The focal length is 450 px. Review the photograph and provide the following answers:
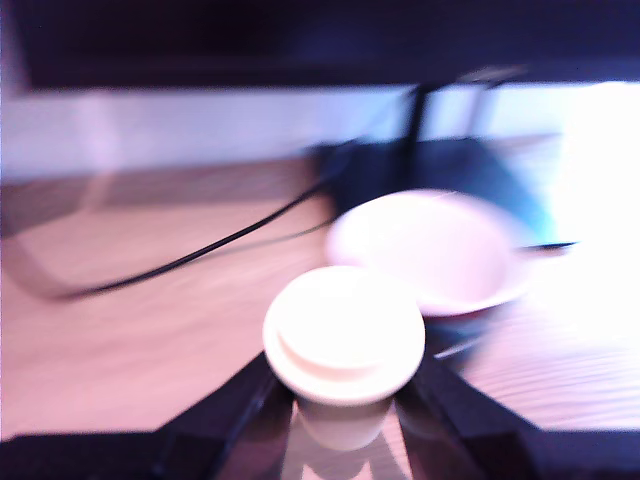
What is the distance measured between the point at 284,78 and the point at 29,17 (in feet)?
0.445

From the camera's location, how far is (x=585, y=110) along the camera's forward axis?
56.8cm

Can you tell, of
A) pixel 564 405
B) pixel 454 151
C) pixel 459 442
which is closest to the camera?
pixel 459 442

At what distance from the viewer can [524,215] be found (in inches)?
14.93

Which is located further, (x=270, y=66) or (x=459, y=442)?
(x=270, y=66)

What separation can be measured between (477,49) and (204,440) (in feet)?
0.975

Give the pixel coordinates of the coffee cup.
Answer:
(429, 250)

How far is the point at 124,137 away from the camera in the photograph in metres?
0.401

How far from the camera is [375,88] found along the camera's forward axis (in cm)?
29.5

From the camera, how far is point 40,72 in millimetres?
246

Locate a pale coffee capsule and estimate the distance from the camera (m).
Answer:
(344, 335), 0.087 m

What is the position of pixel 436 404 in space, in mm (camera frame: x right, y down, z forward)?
(23, 32, 88)

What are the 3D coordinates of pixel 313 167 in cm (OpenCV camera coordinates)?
(-0.5, -7.2, 44.7)

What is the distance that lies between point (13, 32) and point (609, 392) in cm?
36.9

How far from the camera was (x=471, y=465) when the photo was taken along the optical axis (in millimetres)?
72

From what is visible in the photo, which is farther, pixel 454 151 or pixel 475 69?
pixel 454 151

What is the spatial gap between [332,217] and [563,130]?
35.2 cm

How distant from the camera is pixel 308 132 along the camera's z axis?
1.483ft

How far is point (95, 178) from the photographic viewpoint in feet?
1.365
